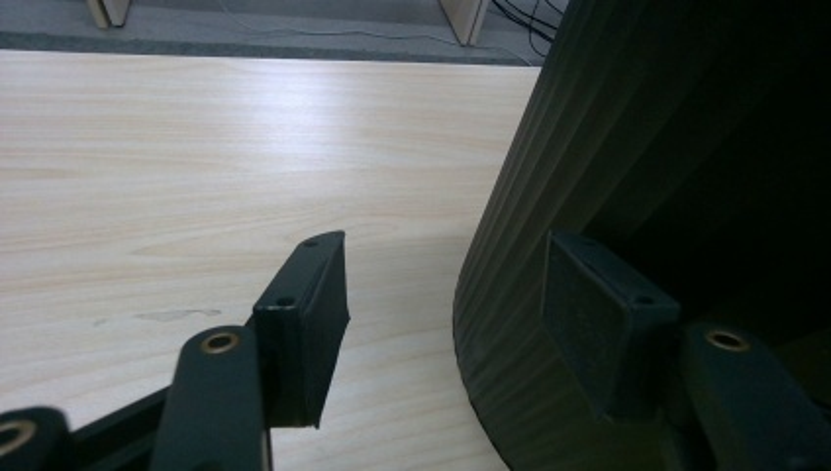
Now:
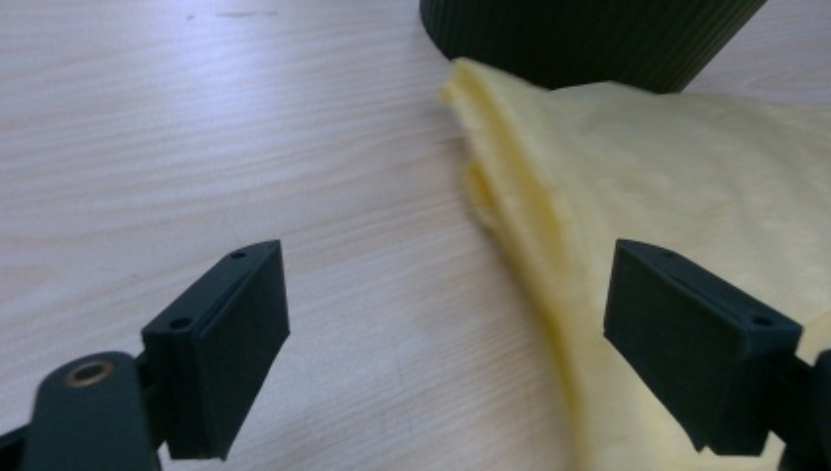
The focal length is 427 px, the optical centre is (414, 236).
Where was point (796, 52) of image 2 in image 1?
out of view
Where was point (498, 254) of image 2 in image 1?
out of view
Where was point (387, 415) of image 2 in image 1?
out of view
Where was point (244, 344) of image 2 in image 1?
on the gripper
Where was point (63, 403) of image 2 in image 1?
on the gripper
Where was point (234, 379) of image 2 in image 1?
on the gripper
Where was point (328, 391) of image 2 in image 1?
out of view
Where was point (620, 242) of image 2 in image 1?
on the gripper
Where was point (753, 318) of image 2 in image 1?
on the gripper
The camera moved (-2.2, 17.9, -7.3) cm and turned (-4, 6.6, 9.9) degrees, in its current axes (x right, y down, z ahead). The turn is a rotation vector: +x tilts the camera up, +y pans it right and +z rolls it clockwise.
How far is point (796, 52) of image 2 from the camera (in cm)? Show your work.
Match in image 1: out of view, so can't triangulate
Depth by eye ≈ 37.9 cm
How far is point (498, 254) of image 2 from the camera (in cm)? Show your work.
Match in image 1: out of view, so can't triangulate
Depth by eye ≈ 19.3 cm
